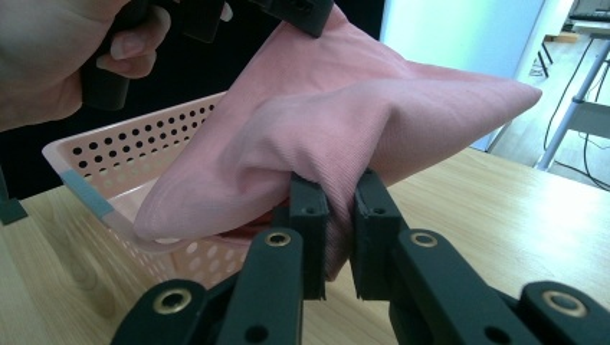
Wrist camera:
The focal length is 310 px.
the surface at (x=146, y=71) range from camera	0.178 m
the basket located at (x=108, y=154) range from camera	0.341 m
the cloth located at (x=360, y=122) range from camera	0.094 m
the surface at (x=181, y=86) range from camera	0.952 m
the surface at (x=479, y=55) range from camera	1.513 m
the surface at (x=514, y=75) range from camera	1.471 m
